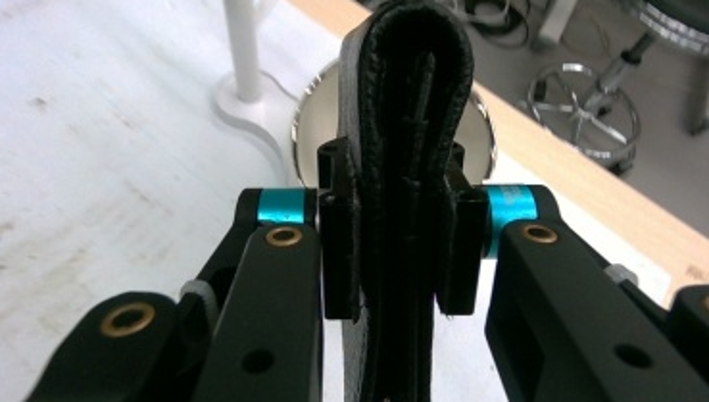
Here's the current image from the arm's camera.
<question>Could you figure out which of the spot at <610, 195> and the spot at <437, 266> is farther away?</question>
<answer>The spot at <610, 195> is the more distant one.</answer>
<question>Determine the distance from the spot at <108, 33> to the spot at <437, 266>.</question>
<answer>About 424 mm apart.</answer>
<question>Length of the straight line joining the spot at <665, 170> and the spot at <692, 156>?</question>
<answer>It comes to 130 mm.</answer>
<question>need distance the spot at <189, 314> to the spot at <538, 239></question>
<answer>Just about 62 mm.</answer>
<question>Please tell me the depth of the spot at <692, 156> as seen from the camera.</question>
<answer>The depth is 1325 mm.</answer>
